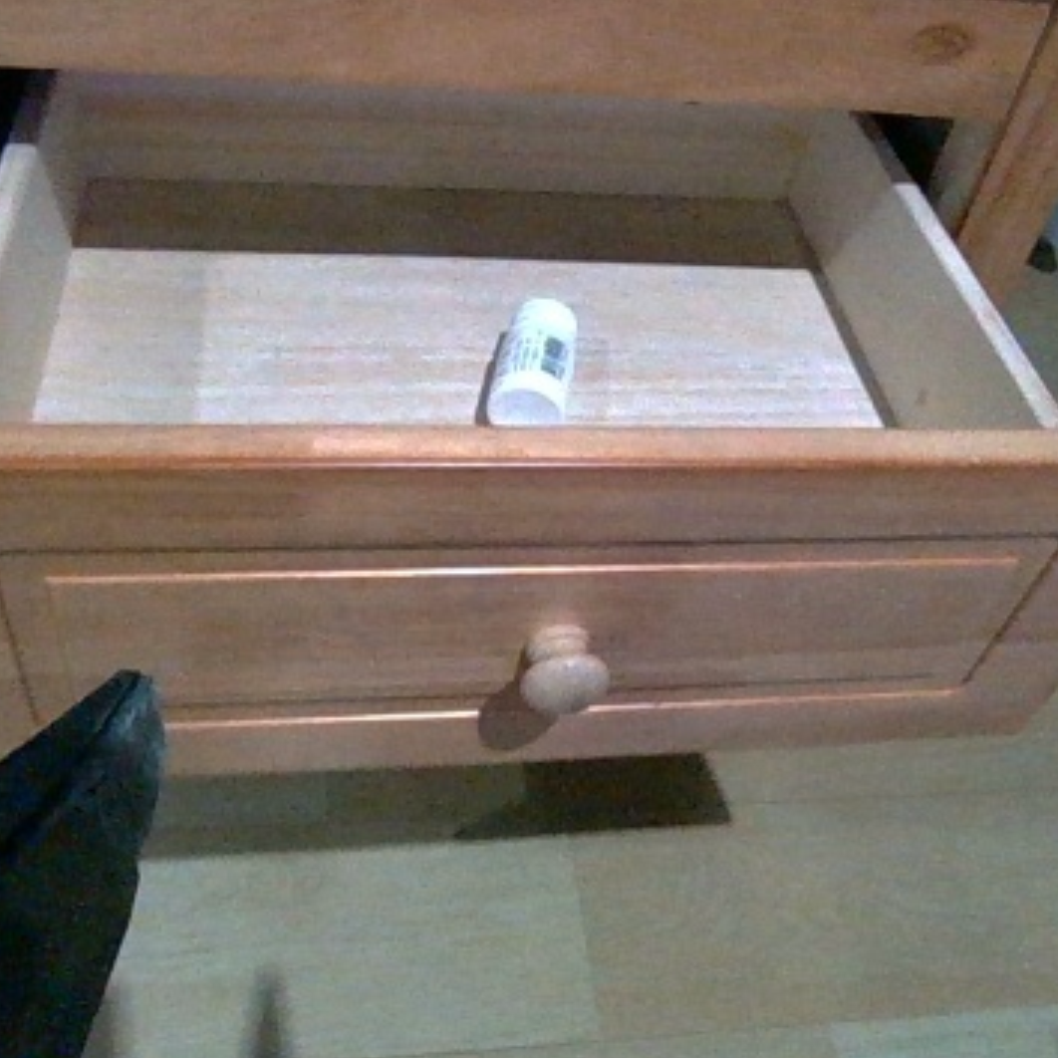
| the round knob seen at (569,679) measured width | 2.2 cm. |
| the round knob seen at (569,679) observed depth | 32.8 cm. |
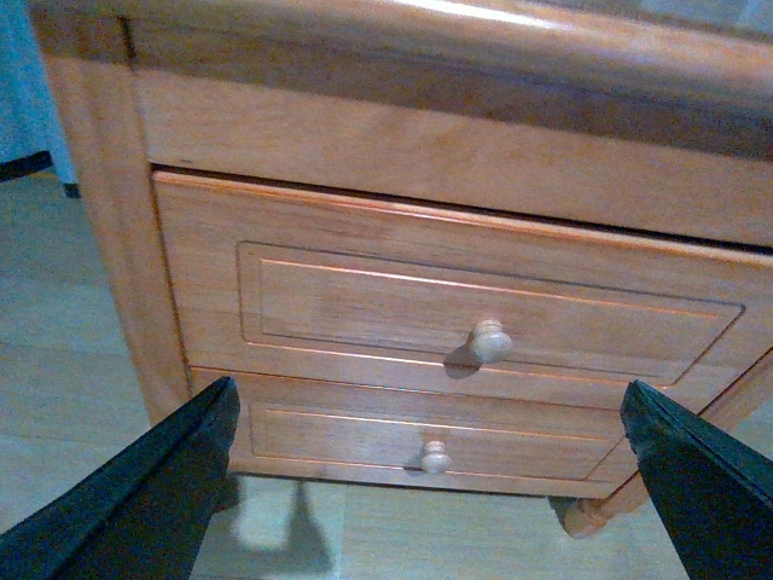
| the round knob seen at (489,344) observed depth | 27.5 cm. |
